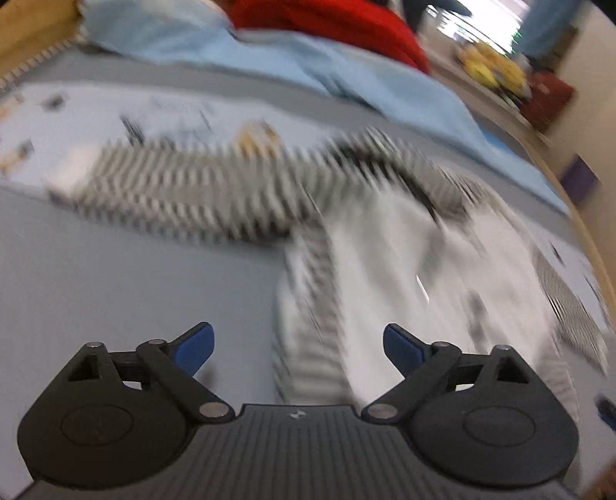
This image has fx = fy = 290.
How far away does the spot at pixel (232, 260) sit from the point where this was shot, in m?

0.249 meters

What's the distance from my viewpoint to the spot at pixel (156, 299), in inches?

8.2 inches

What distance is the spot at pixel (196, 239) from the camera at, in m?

0.250 meters

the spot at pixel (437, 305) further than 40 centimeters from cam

no

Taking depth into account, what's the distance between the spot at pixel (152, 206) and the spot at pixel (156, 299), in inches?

4.0 inches

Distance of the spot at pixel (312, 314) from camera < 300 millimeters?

yes

